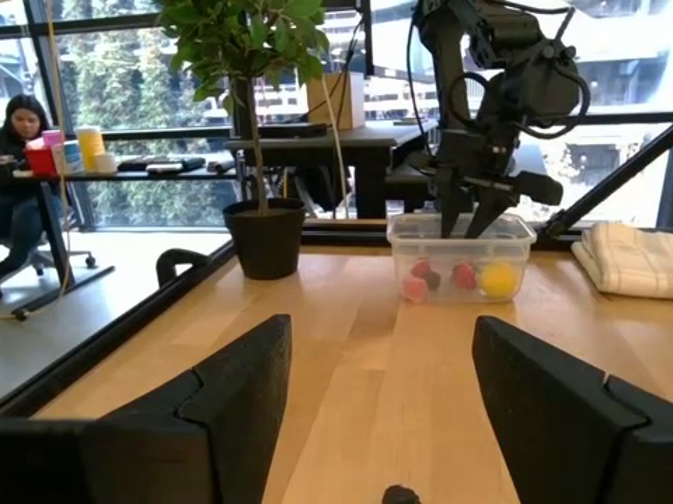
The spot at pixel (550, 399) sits 0.07 m from the camera.
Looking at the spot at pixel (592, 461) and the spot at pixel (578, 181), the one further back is the spot at pixel (578, 181).
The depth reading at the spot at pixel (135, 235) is 3.49 m.
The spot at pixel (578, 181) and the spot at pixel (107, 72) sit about 3.16 m from each other.
